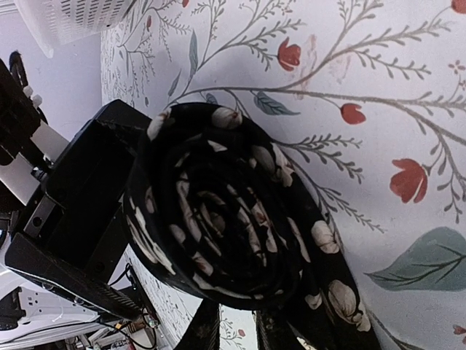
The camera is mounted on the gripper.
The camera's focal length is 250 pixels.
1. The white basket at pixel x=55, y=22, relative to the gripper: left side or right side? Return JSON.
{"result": "left"}
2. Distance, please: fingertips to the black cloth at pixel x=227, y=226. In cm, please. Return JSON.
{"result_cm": 3.7}
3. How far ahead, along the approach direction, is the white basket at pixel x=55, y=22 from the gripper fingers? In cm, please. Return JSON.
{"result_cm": 14.3}
